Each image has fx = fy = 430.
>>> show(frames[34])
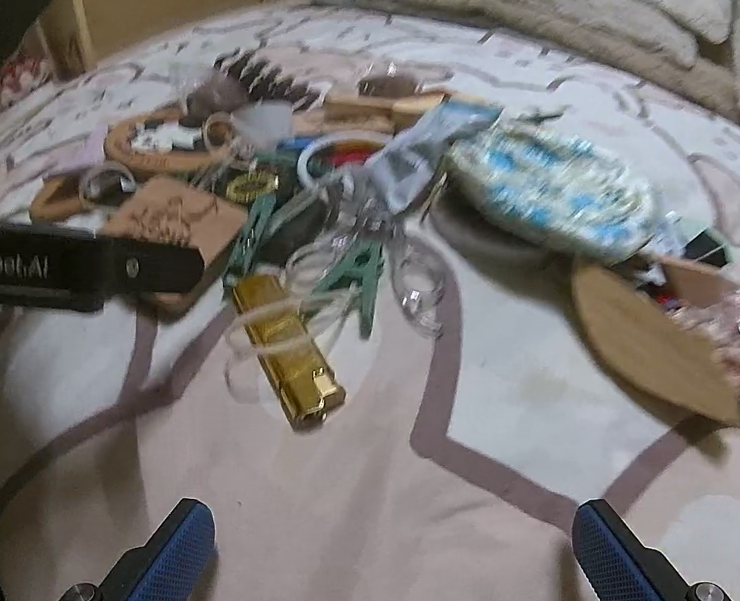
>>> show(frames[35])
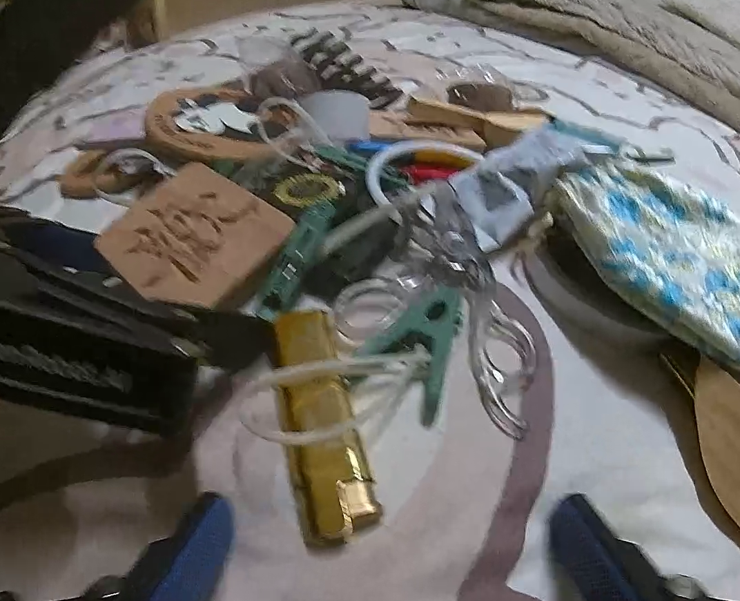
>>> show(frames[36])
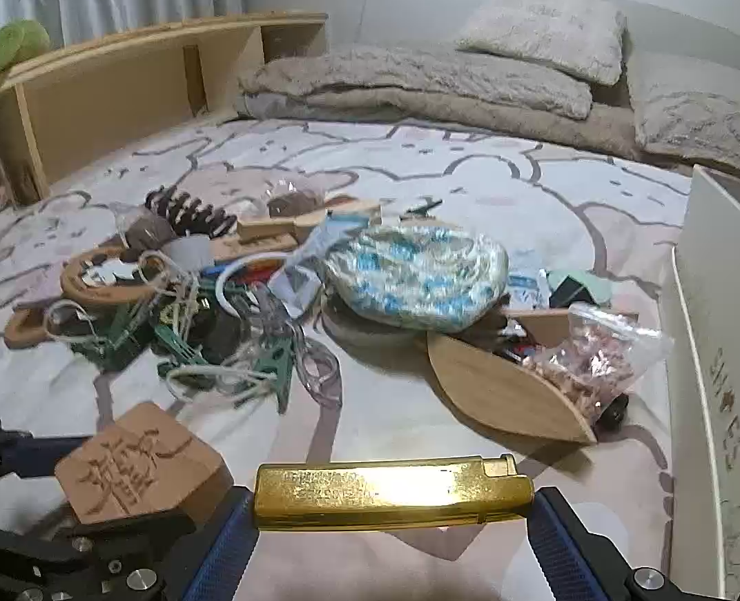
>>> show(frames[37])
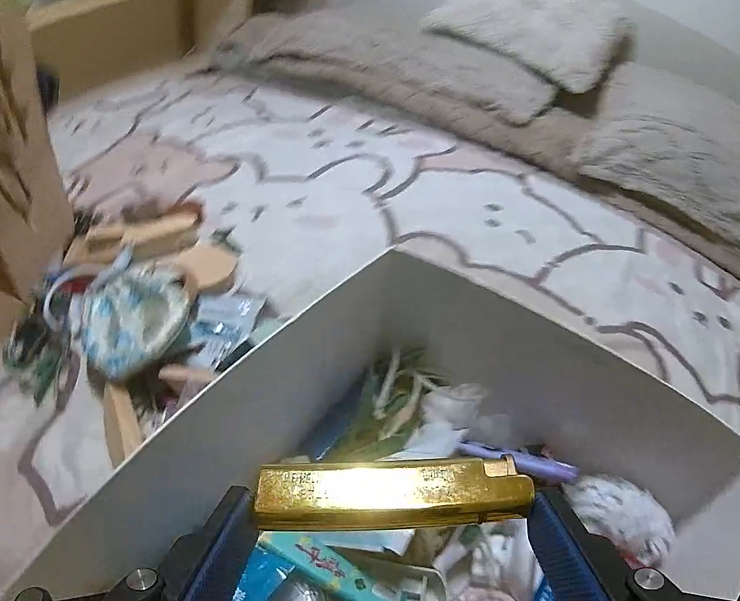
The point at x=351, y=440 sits 255 mm from the camera.
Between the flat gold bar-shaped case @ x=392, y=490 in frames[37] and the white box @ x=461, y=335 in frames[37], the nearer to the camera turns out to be the flat gold bar-shaped case.
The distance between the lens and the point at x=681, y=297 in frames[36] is 208 mm.
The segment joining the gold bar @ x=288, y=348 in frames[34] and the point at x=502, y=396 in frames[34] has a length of 83 mm.
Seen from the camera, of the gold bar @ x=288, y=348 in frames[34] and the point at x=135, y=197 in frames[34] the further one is the point at x=135, y=197 in frames[34].
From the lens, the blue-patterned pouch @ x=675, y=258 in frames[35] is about 129 mm away.
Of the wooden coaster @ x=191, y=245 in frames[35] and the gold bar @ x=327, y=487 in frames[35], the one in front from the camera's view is the gold bar.
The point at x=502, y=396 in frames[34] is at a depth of 149 mm.
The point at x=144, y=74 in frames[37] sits 993 mm from the camera.
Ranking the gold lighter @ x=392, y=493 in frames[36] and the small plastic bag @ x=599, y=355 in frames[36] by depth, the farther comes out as the small plastic bag.
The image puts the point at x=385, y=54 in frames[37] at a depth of 803 mm.
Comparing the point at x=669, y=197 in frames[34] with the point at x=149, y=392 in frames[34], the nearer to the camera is the point at x=149, y=392 in frames[34].
